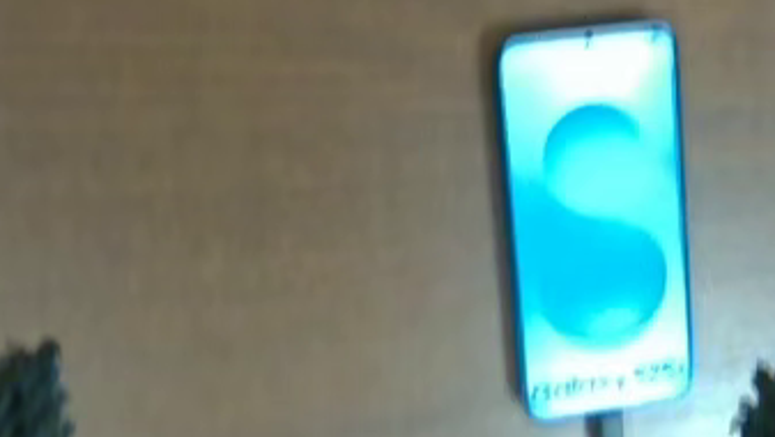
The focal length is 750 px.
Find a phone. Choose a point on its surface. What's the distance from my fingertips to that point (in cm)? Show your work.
Where the fingertips would meet: pixel (412, 399), depth ≈ 9.5 cm
Phone: pixel (589, 77), depth ≈ 29.4 cm
Ahead = object depth − fingertip depth = 29.4 − 9.5 = 19.9 cm
Right of the fingertips ≈ 6.8 cm
Down from the fingertips ≈ -5.6 cm
Distance = √(ahead² + right² + down²) = √(19.9² + 6.8² + (-5.6)²) = 21.8 cm
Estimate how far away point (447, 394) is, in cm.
30.7
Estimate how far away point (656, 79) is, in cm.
29.8
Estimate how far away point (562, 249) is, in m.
0.30
